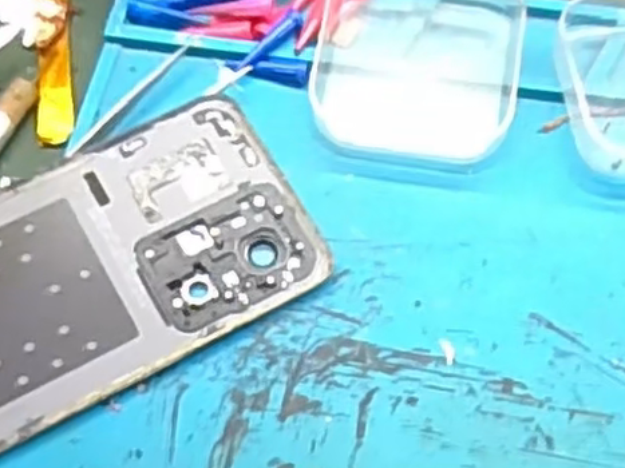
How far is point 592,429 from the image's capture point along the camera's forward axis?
22.4cm

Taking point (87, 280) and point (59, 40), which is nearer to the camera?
point (87, 280)

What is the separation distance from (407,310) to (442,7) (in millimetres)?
113

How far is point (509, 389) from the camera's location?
0.231m

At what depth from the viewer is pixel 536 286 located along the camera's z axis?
0.246 metres

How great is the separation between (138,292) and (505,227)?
0.109 metres

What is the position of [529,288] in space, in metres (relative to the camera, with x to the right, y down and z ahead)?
(0.063, 0.016, 0.246)

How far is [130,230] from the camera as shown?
10.01 inches

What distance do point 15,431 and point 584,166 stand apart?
18.3cm

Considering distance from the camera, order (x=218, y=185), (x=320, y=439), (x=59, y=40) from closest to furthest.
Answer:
(x=320, y=439) < (x=218, y=185) < (x=59, y=40)

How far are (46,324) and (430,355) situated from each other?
0.107m

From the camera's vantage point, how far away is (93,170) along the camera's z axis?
0.262 metres

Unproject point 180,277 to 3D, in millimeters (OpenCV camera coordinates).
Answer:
(-38, 13, 249)

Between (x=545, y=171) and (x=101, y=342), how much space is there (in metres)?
0.142

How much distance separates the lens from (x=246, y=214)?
25.8 centimetres

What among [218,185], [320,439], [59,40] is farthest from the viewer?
[59,40]

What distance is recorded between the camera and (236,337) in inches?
9.54

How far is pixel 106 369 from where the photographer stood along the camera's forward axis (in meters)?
0.236

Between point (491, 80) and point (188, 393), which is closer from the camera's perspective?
point (188, 393)

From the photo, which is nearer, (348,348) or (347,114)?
(348,348)

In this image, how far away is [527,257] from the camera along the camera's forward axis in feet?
0.822

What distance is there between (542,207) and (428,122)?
0.047 metres

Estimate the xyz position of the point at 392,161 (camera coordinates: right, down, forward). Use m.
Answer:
(0.025, -0.022, 0.273)
